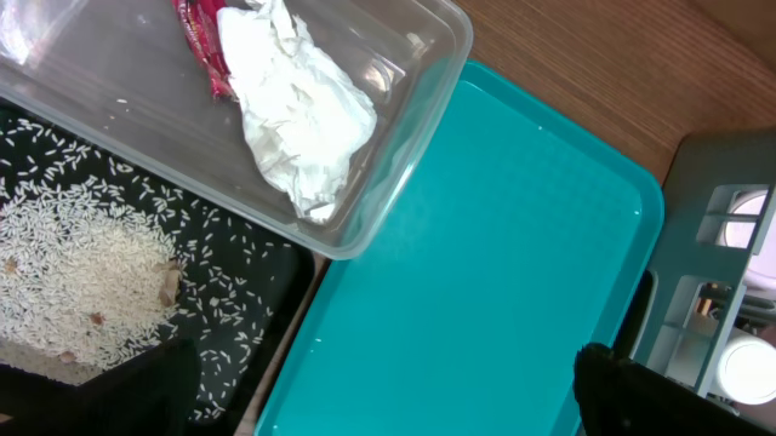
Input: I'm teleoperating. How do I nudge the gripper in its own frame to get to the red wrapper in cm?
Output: left by 13, then up by 8, then forward by 23
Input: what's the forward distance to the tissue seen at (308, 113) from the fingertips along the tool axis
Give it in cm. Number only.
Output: 23
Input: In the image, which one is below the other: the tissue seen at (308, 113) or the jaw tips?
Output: The jaw tips.
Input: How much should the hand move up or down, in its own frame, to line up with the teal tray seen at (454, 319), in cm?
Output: down by 18
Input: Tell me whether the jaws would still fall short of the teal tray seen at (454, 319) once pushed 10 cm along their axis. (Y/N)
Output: Y.
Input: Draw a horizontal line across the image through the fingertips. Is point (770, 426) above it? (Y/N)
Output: N.
